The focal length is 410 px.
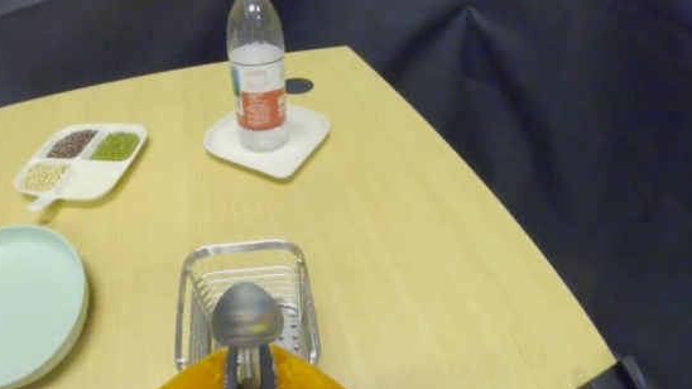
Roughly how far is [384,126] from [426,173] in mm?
109

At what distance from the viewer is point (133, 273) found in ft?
1.076

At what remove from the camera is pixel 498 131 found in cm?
95.4

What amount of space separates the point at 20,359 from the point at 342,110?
50.9 centimetres

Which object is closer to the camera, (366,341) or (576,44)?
(366,341)

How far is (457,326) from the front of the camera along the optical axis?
300 millimetres

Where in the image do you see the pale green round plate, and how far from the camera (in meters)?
(20, 311), 0.264 meters

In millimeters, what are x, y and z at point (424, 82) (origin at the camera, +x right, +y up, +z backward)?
(211, 320, -995)

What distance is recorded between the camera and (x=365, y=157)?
46.9 cm

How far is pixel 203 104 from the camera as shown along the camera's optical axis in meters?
0.570

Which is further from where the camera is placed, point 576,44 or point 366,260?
point 576,44

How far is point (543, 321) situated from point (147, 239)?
37.6 centimetres

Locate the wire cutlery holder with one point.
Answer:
(299, 329)

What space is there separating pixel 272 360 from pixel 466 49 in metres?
0.998

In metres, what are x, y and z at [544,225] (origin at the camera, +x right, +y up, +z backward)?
(0.488, -0.090, -0.901)

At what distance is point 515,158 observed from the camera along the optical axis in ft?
3.040

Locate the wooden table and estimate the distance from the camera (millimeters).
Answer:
(431, 275), 341 millimeters

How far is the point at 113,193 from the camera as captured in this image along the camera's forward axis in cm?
40.8

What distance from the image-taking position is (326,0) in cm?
81.3

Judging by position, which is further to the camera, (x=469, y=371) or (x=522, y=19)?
(x=522, y=19)
